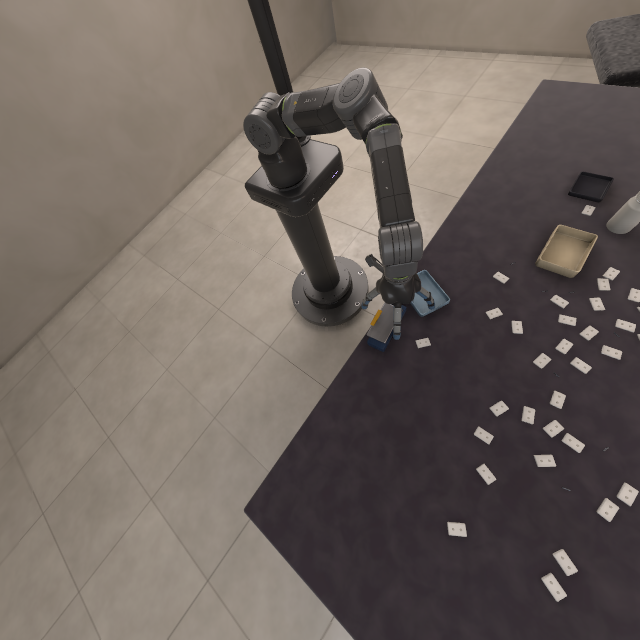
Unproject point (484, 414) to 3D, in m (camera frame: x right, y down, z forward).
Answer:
(0.373, 0.214, 0.618)

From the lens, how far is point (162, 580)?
1.28m

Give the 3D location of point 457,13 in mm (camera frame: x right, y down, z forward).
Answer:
(1143, -2548, 2264)

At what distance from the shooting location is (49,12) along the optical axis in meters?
1.53

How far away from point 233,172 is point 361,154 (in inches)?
45.61

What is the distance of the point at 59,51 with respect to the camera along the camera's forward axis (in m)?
1.62

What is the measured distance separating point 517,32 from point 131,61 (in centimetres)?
291.1

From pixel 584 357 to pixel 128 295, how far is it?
2599mm

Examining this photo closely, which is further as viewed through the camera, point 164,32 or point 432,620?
point 164,32

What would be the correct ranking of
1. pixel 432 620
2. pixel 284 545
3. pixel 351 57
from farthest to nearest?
1. pixel 351 57
2. pixel 284 545
3. pixel 432 620

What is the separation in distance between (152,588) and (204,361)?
109.0 centimetres

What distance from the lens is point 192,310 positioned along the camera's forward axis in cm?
191.5

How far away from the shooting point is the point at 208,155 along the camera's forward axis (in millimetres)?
2580

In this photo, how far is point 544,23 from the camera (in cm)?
203.1

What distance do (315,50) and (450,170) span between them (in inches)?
92.04

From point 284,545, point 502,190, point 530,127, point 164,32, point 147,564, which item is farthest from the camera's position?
point 164,32

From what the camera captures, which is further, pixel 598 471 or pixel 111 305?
pixel 111 305

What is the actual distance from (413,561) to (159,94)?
303.6 centimetres

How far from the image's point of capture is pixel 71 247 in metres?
2.10

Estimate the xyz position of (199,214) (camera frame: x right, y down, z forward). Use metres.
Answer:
(-1.036, -0.907, 2.340)

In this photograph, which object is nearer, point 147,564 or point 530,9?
point 147,564

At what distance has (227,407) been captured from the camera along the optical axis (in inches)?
61.29

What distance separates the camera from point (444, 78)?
7.665ft
